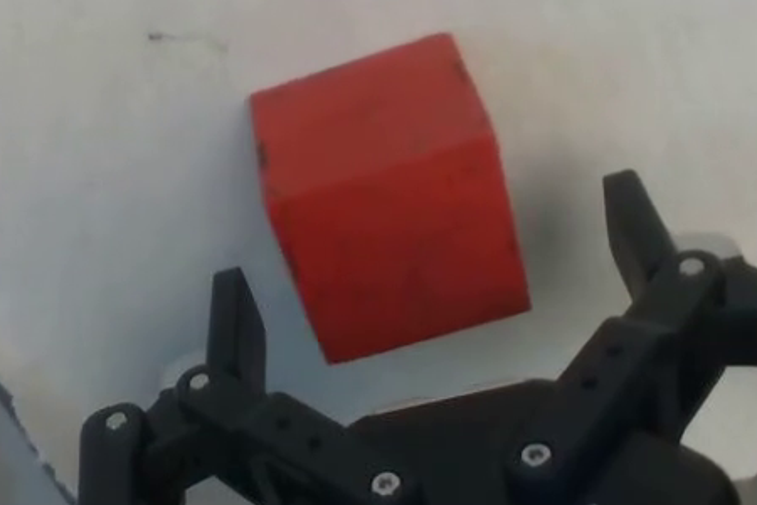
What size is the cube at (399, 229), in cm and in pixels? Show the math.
Real size ≈ 6.6 cm
Endpoints: (346, 65), (434, 337)
Apparent size = √((434 - 346)² + (337 - 65)²) = 286 px
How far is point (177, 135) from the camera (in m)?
0.251
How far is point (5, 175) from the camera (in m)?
0.255
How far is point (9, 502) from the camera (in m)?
0.336
